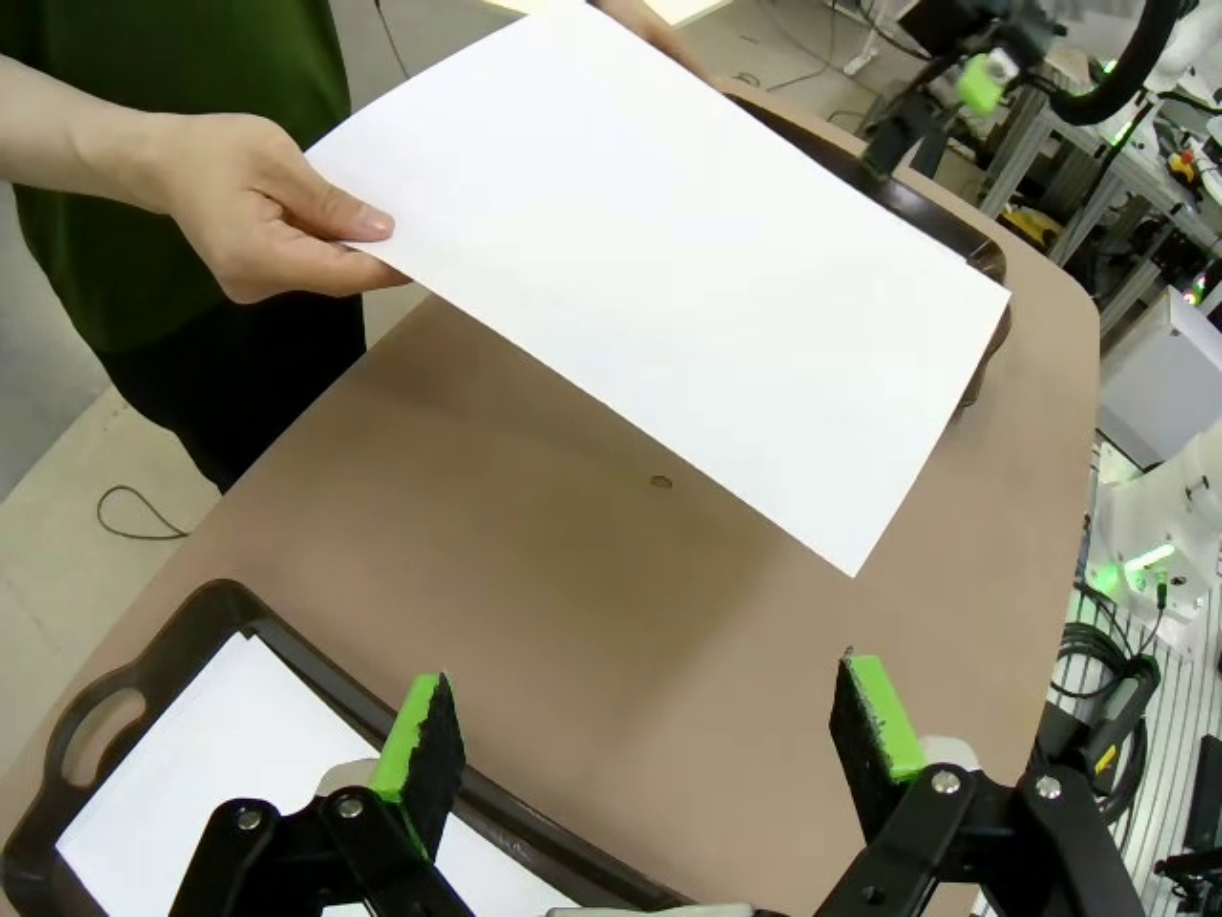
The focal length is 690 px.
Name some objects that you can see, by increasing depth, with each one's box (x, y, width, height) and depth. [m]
1. dark brown tray: [0, 581, 689, 336], 0.352 m
2. dark brown tray: [727, 92, 285, 317], 0.679 m

